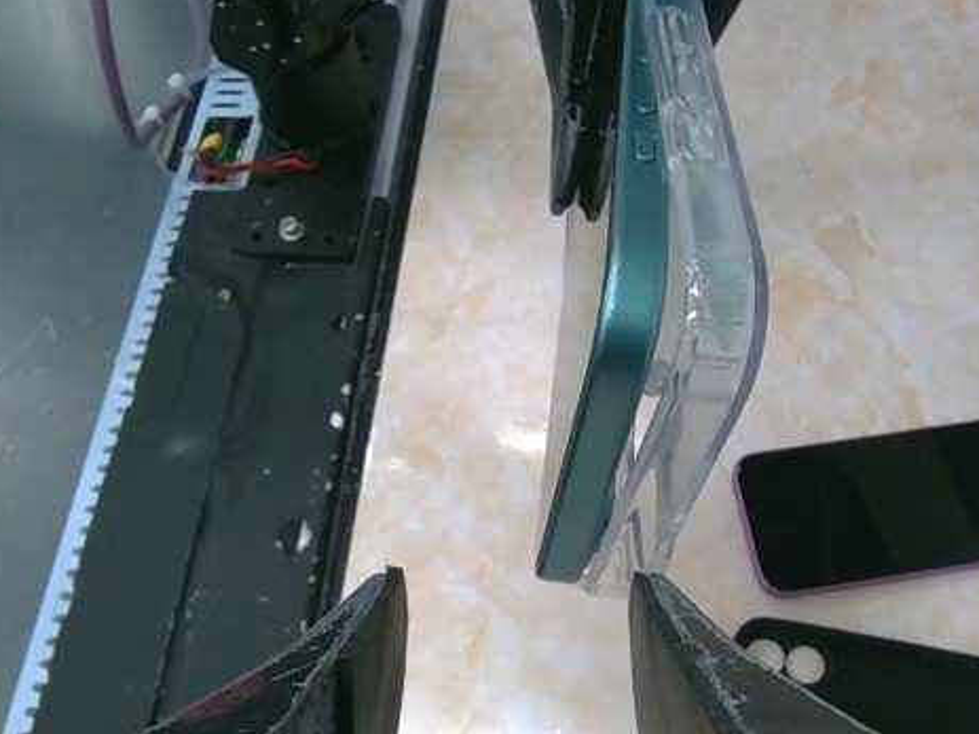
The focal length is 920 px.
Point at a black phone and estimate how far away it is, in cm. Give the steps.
Position in the image: (889, 506)
Opposite edges: (890, 433), (912, 571)
Apparent size = sqrt((912 - 890)^2 + (571 - 433)^2) = 140 px
Actual size ≈ 6.8 cm
Depth = focal length * actual size / apparent size = 920 * 6.8 / 140 = 44.7 cm
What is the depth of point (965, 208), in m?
0.505
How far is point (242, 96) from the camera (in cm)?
56.3
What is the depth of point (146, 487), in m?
0.450
